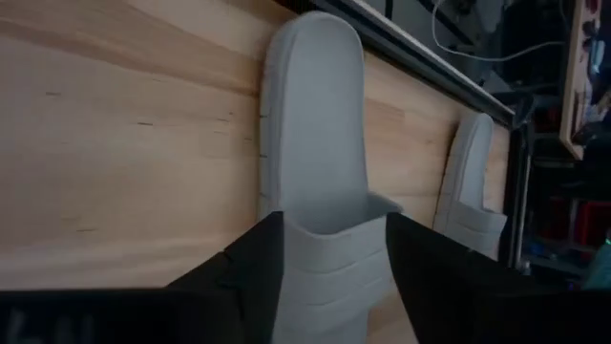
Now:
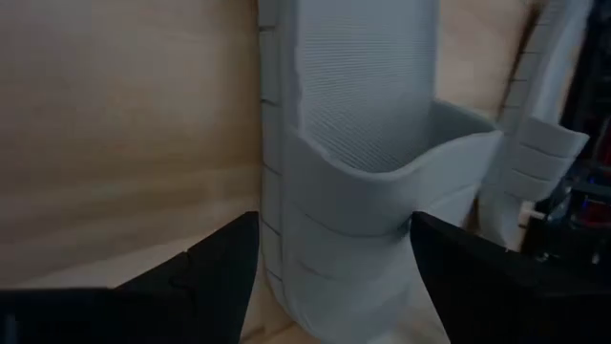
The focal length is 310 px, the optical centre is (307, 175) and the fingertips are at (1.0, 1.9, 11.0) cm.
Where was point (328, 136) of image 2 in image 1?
[298, 216]
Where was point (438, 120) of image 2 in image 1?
[371, 206]
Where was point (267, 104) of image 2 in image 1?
[262, 196]
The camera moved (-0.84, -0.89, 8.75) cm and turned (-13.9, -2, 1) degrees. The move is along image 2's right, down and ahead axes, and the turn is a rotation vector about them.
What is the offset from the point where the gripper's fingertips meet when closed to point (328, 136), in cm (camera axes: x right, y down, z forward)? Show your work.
Same point in image 1: (298, 216)
Lens distortion: small
With the camera's turn undone = (298, 216) rotated by (13.9, 2, -1) degrees = (309, 140)
Shift in x = 309 - 328 = -19 px
Pixels from centre = 309 - 307 = 2 px
Depth = (focal length × move right - pixels from centre × move ahead) / shift = (310 × (-0.84) - 2 × 8.75) / (-19) = (-260.4 - 17.5) / (-19) = -277.9 / (-19) = 14.6 cm
Right of the camera = (x - centre x) × depth / focal length = (328 - 307) × 14.6 / 310 = 1.0 cm
Down from the camera = (y - centre y) × depth / focal length = (136 - 175) × 14.6 / 310 = -1.8 cm
From the fingertips = (right, down, depth) - fingertips = (1.0, -1.8, 14.6) - (1.0, 1.9, 11.0) = (0.0, -3.7, 3.6) cm
Between the fingers? no
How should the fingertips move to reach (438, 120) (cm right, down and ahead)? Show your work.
Same point in image 1: (371, 206)
Lens distortion: small
With the camera's turn undone = (371, 206) rotated by (13.9, 2, -1) degrees = (383, 129)
Shift in x = 383 - 438 = -55 px
Pixels from centre = 383 - 307 = 76 px
Depth = (focal length × move right - pixels from centre × move ahead) / shift = (310 × (-0.84) - 76 × 8.75) / (-55) = (-260.4 - 665) / (-55) = -925.4 / (-55) = 16.8 cm
Right of the camera = (x - centre x) × depth / focal length = (438 - 307) × 16.8 / 310 = 7.1 cm
Down from the camera = (y - centre y) × depth / focal length = (120 - 175) × 16.8 / 310 = -3.0 cm
From the fingertips = (right, down, depth) - fingertips = (7.1, -3.0, 16.8) - (1.0, 1.9, 11.0) = (6.1, -4.9, 5.8) cm
Between the fingers? no
